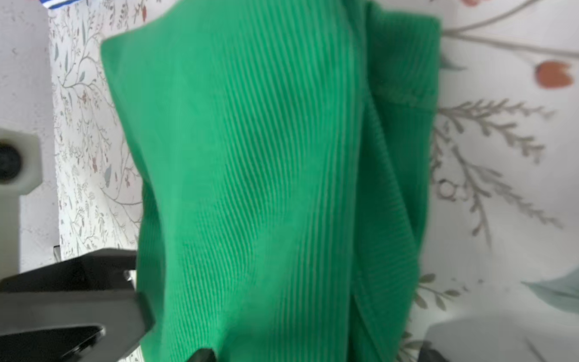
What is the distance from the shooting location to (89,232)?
16.46 inches

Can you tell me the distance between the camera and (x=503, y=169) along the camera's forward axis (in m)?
0.07

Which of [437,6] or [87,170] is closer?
[437,6]

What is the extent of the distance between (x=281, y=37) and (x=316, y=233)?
1.87 inches

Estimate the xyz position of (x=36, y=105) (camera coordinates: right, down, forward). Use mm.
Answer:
(-438, -120, 563)

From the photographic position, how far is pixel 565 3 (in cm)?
6.5

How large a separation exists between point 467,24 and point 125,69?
0.421ft

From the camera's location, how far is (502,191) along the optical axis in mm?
74

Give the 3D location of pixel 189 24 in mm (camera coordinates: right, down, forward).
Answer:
(-30, -45, 96)

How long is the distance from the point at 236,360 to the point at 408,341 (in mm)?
59

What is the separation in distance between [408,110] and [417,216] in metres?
0.03

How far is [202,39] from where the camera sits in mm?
92

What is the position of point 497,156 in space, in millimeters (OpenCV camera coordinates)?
(57, -6, 75)

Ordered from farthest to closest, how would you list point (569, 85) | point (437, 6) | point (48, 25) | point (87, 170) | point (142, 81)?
point (48, 25)
point (87, 170)
point (142, 81)
point (437, 6)
point (569, 85)

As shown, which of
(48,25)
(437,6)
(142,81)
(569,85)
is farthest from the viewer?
(48,25)

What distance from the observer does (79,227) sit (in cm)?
45.9

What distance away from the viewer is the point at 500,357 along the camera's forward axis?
0.245 ft

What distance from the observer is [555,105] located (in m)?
0.07

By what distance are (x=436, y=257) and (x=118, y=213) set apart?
32.2cm

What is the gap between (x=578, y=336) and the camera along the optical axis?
0.06 m

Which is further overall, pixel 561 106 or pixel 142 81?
pixel 142 81

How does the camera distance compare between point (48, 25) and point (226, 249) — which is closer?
point (226, 249)
